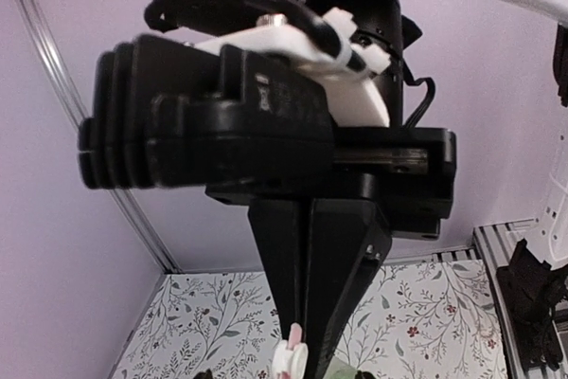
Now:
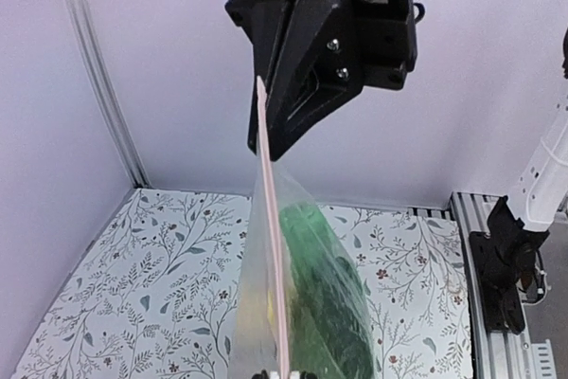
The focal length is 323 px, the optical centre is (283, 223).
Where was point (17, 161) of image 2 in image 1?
[47, 270]
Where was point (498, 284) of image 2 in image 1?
[530, 320]
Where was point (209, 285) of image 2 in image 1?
[247, 367]
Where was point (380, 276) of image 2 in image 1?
[411, 334]
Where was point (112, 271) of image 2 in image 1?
[154, 361]
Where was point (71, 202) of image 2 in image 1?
[105, 299]
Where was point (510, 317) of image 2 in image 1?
[547, 351]
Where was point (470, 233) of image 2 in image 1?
[497, 269]
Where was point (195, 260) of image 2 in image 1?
[231, 343]
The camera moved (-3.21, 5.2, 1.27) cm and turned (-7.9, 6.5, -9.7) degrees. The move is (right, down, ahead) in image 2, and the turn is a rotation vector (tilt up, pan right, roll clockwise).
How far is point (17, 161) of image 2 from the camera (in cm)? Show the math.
Same point in image 1: (47, 270)
Lens distortion: too large to triangulate
Depth by eye ~ 41.8 cm
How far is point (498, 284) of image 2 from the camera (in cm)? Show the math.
Same point in image 1: (530, 320)
Lens distortion: too large to triangulate
Depth by eye ~ 41.6 cm
